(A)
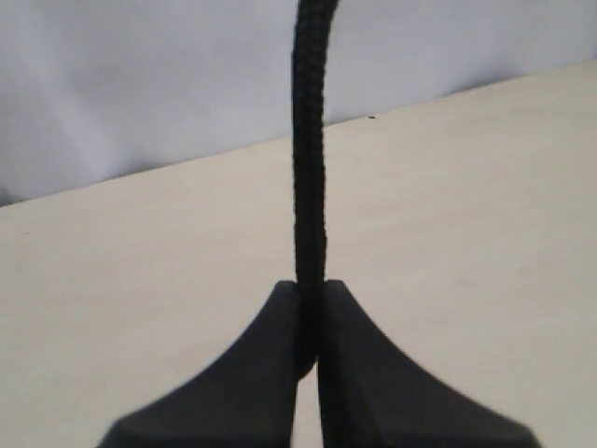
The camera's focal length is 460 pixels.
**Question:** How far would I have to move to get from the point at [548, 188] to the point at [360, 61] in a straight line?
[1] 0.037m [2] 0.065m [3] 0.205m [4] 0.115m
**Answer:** [3]

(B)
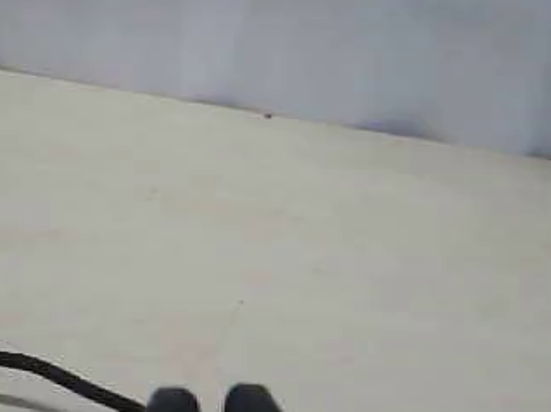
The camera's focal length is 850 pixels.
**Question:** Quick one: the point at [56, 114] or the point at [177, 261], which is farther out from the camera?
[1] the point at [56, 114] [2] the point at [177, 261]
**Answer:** [1]

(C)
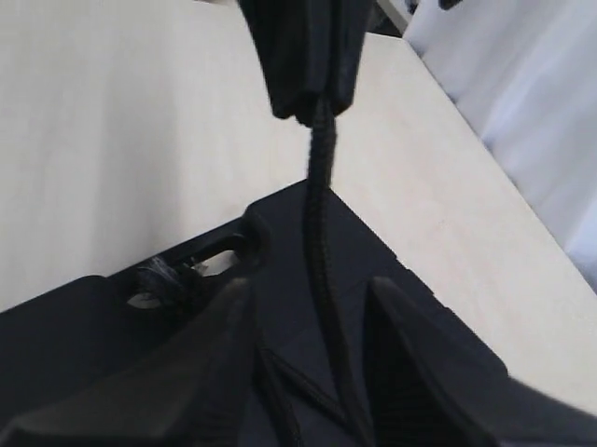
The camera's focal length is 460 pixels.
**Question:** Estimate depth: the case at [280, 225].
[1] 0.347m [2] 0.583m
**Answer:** [1]

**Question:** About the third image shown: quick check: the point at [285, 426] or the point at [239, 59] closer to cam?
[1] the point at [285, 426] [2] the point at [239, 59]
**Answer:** [1]

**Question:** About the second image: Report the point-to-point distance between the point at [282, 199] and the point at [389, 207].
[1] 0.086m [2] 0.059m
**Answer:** [1]

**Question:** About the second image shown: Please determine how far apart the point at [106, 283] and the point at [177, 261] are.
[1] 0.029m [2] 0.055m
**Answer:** [2]

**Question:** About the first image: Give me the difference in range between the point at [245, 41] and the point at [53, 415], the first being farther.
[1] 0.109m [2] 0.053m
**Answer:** [1]

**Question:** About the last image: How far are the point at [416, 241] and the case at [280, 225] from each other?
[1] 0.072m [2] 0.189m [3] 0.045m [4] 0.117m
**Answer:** [2]

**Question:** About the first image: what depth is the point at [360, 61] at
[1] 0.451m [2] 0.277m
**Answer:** [1]

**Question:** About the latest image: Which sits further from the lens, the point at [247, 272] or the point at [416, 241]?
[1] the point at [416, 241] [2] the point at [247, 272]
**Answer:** [1]

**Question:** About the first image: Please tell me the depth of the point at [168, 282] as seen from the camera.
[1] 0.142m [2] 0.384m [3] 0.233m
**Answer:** [2]

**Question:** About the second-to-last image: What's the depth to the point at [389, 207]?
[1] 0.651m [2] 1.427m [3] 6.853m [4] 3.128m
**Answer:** [1]

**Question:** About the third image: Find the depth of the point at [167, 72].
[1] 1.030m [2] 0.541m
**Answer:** [2]

